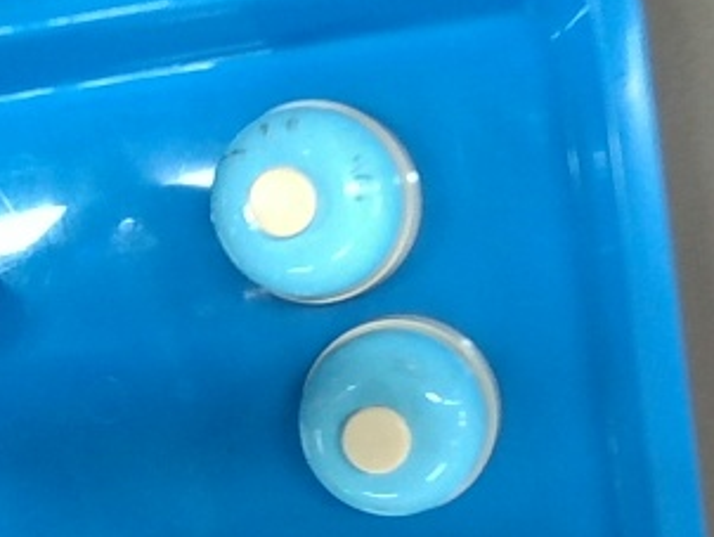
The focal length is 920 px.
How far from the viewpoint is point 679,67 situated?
0.925ft

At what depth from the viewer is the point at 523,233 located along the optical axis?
295 millimetres

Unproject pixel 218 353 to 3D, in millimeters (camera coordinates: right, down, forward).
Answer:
(-46, 29, 323)

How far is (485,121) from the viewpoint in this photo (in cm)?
29.6

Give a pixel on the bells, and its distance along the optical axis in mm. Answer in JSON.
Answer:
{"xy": [313, 204], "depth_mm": 271}

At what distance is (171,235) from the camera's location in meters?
0.33

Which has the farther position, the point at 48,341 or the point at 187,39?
the point at 48,341

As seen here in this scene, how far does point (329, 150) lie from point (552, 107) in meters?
0.07

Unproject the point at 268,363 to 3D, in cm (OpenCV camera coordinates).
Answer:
(-2.9, 3.2, 31.9)

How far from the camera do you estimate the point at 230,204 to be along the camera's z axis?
0.926 feet

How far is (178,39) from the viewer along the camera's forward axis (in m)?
0.31

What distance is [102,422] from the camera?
1.098 ft

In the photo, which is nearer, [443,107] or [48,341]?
[443,107]

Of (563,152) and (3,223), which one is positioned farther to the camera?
(3,223)

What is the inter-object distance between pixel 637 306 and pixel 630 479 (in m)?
0.06

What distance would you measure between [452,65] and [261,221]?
8.2cm

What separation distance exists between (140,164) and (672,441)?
19.7cm

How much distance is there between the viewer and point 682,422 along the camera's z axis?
0.844 feet
